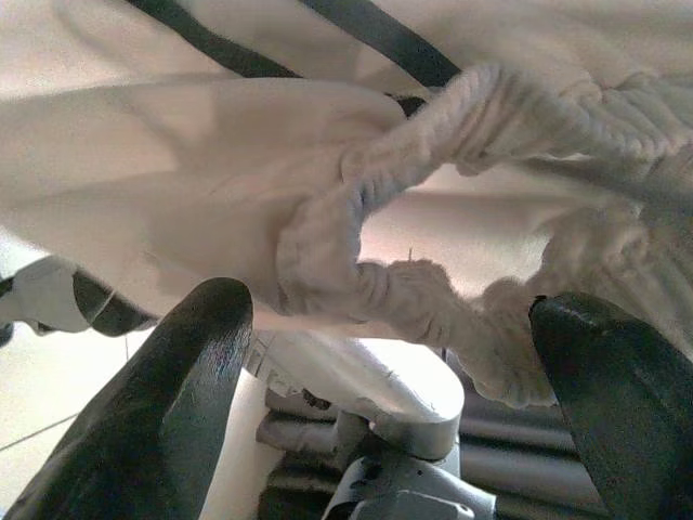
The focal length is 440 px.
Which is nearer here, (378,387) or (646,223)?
(646,223)

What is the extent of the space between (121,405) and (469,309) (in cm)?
7.3

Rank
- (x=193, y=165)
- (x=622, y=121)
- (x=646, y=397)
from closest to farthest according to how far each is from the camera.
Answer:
(x=646, y=397), (x=622, y=121), (x=193, y=165)

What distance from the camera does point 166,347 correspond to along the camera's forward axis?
2.77 inches

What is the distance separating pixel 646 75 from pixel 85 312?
1.577ft

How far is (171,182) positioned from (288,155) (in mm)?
36

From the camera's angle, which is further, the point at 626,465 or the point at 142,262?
the point at 142,262

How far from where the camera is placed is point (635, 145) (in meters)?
0.092

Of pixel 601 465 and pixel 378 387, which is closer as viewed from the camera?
pixel 601 465

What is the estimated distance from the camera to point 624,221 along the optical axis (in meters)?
0.112

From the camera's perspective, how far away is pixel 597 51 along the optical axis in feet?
0.355

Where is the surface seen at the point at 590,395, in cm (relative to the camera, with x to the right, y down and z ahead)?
(4.4, 2.5, 8.1)

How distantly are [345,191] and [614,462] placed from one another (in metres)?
0.067

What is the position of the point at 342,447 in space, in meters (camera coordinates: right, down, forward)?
(-0.007, 0.139, 0.330)

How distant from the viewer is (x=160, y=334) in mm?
74

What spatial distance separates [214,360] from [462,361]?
0.056m

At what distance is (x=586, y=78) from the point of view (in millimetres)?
104

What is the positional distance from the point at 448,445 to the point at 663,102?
277 millimetres

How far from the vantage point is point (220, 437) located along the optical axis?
0.273ft

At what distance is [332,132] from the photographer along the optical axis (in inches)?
4.61

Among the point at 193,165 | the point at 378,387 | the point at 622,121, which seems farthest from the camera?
the point at 378,387

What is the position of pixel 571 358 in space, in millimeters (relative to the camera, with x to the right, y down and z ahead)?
(43, 19, 87)

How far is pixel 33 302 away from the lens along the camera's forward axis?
492 millimetres
